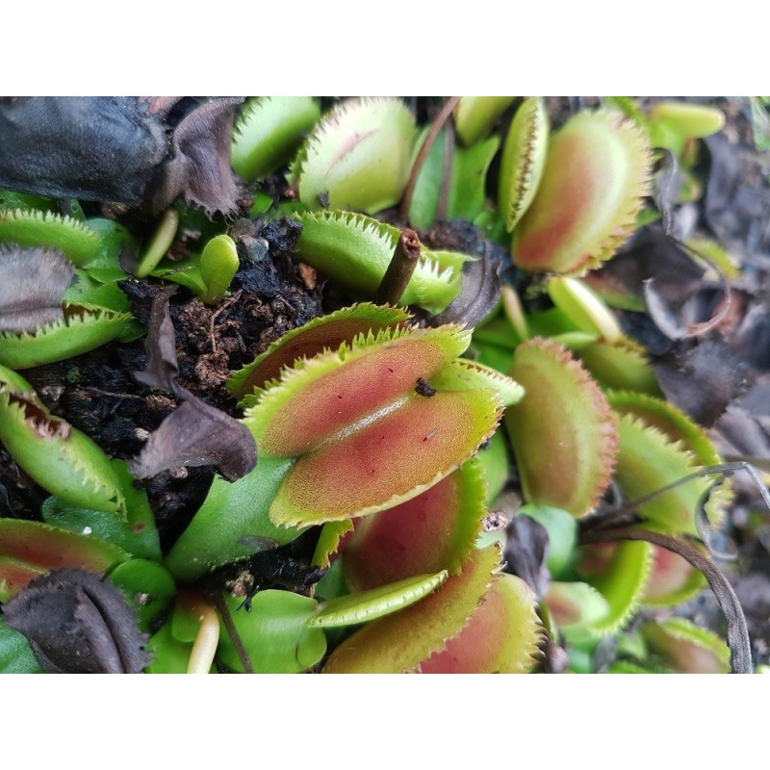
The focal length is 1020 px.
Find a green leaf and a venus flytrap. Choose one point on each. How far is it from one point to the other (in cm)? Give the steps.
Green leaf: at (314, 343), depth ≈ 11.9 cm
Venus flytrap: at (344, 429), depth ≈ 12.0 cm
Difference in the image plane ≈ 1.1 cm
Depth difference = 12.0 − 11.9 = 0.1 cm
Straight-line distance = √(difference in the image plane² + depth difference²) = √(1.1² + 0.1²) = 1.1 cm
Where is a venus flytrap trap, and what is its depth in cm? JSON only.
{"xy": [372, 259], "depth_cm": 12.4}
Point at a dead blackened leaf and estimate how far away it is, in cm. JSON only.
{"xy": [190, 418], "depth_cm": 10.6}
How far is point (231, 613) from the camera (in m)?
0.124
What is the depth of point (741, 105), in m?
0.176
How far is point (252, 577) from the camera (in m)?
0.124
